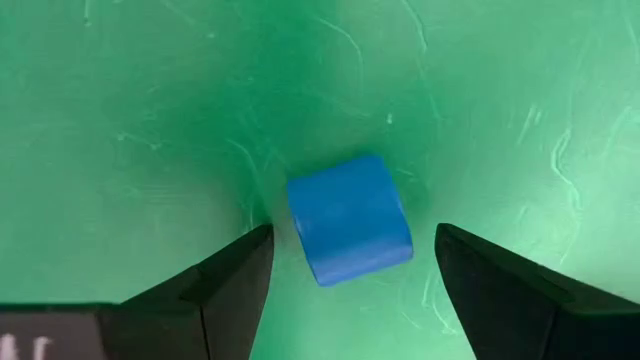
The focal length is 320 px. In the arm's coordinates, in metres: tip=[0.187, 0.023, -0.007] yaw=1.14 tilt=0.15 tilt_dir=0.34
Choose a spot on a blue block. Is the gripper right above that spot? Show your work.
Blue block: at (345, 205)
Going straight down, the gripper lands at: (352, 236)
Error right in the picture ≈ -0.006 m
Error up in the picture ≈ 0.019 m
Picture right, in the arm's axes = (cos(yaw), sin(yaw)) = (cos(1.14), sin(1.14)) = (0.418, 0.909)
Picture up, in the arm's axes = (-sin(yaw), cos(yaw)) = (-0.909, 0.418)
Move = error right × picture right + error up × picture up = -0.006 × (0.418, 0.909) + 0.019 × (-0.909, 0.418) = (-0.020, 0.002) m
New position = tip + move = (0.187, 0.023) + (-0.020, 0.002) = (0.167, 0.025) m
Distance to move = √((-0.020)² + 0.002²) = 0.02010 m
Lined up (within 0.02 m)? 0.02010 ≥ 0.02, so no
